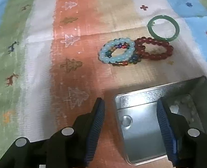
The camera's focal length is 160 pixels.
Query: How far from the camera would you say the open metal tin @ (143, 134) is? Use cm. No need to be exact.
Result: It's 24 cm away.
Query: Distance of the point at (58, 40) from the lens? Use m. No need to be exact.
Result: Depth: 0.33 m.
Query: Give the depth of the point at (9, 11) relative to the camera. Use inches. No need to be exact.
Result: Around 16 in.
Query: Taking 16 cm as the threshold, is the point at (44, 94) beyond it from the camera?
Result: Yep.
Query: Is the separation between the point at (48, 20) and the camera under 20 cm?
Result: Nope.
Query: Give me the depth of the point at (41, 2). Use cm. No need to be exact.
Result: About 40 cm.
